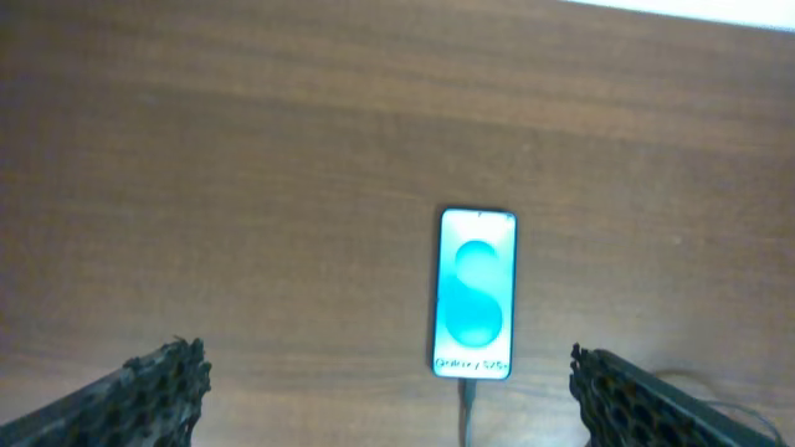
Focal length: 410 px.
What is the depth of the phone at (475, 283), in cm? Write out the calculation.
Real size ≈ 15.8 cm
Edges: (471, 378), (479, 210)
Size in pixels = √((479 − 471)² + (378 − 210)²) = 168 px
Depth = focal length × real size ÷ size in pixels = 410 × 15.8 ÷ 168 = 38.6 cm
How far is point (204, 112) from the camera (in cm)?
39.0
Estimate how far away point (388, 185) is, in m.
0.398
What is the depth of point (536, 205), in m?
0.409
